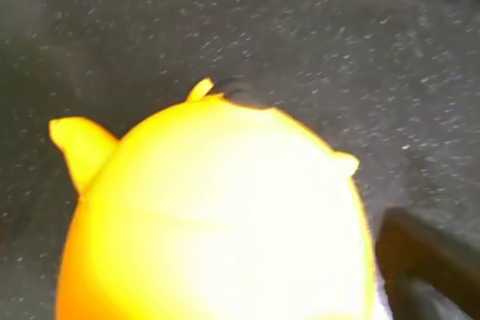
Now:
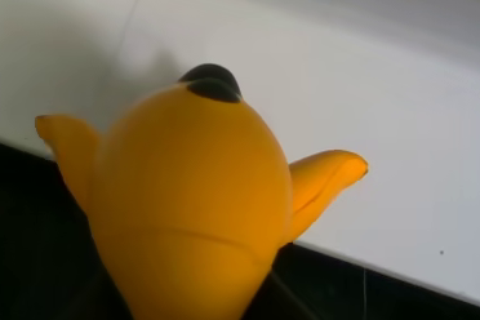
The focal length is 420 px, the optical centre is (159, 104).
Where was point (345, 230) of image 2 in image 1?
out of view
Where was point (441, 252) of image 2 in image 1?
out of view
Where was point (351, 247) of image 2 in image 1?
out of view
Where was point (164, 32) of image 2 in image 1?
out of view
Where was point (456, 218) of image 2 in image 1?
out of view
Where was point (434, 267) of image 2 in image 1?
out of view
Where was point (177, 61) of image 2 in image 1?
out of view
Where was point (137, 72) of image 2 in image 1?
out of view
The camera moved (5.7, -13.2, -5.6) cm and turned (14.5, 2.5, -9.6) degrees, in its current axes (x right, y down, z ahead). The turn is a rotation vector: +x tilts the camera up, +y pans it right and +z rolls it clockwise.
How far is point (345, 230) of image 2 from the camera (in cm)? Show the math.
Same point in image 1: out of view, so can't triangulate
Depth by eye ≈ 21.1 cm
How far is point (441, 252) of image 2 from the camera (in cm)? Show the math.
Same point in image 1: out of view, so can't triangulate
Depth by eye ≈ 21.0 cm
